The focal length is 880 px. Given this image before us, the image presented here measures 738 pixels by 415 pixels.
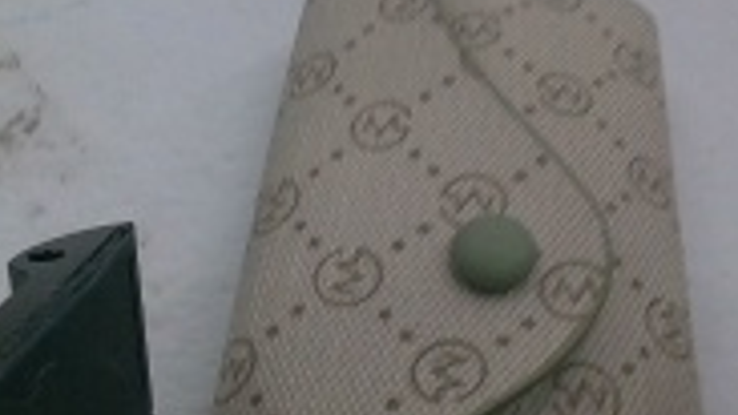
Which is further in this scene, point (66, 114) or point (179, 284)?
point (66, 114)

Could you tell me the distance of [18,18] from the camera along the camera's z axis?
17.4 cm

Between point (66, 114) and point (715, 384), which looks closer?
point (715, 384)

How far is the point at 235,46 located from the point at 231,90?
0.037 ft

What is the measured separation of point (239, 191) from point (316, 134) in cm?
3.1

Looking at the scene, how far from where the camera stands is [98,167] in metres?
0.152

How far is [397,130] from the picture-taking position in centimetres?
11.8

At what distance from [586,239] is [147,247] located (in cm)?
7.3

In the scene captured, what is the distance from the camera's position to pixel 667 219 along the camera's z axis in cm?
12.4

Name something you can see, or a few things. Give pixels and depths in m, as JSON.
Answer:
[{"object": "key pouch", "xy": [473, 328], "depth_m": 0.098}, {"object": "grey-green snap button", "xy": [494, 255], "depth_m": 0.101}]

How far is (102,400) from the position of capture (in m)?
0.087

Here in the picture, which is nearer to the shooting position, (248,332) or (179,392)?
(248,332)

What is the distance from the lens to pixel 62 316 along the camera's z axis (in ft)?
0.262

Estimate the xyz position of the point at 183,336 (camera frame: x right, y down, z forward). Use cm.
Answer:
(-2.8, 2.0, 13.3)

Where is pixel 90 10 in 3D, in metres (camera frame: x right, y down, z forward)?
(-0.054, -0.038, 0.175)

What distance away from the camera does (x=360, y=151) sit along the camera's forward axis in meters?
0.118

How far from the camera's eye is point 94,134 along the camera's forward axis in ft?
0.513

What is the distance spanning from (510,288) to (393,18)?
5.1cm
